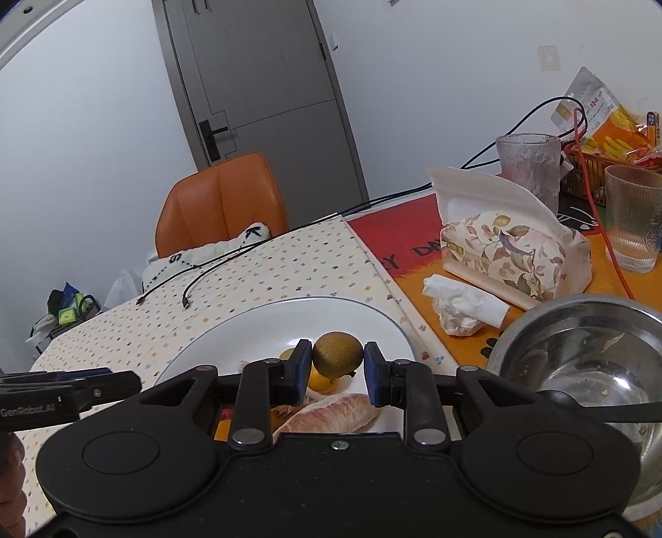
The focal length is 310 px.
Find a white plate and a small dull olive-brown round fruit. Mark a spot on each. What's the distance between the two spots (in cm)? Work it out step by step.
White plate: at (263, 331), depth ~ 26.9 cm
Small dull olive-brown round fruit: at (336, 351), depth ~ 12.9 cm
Gap across the image ~ 7.0 cm
Depth gap = 26.9 - 12.9 = 14.0 cm
Distance = sqrt(gap across the image**2 + depth gap**2) = sqrt(7.0**2 + 14.0**2) = 15.7 cm
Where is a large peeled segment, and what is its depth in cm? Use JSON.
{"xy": [339, 413], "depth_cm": 17.7}
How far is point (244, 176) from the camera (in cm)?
85.2
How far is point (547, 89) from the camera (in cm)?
45.4
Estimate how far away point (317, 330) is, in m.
0.255
